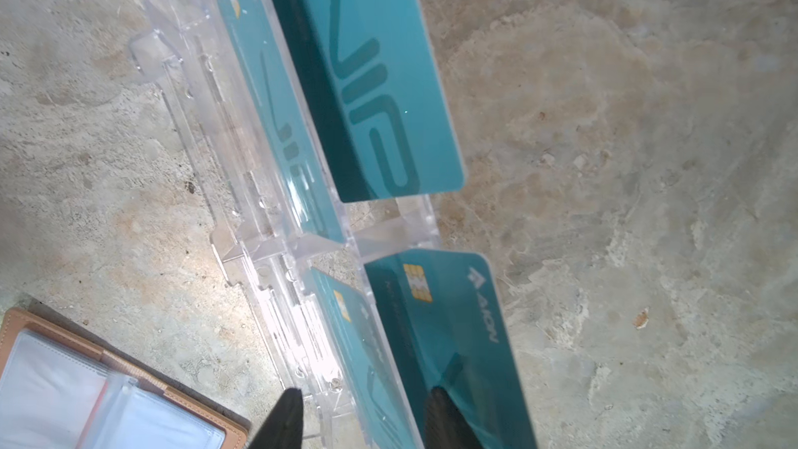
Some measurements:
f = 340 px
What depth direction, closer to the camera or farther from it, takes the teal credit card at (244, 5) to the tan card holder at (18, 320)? farther
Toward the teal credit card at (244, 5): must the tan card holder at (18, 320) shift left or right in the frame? right
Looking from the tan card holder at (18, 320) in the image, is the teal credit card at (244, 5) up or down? up
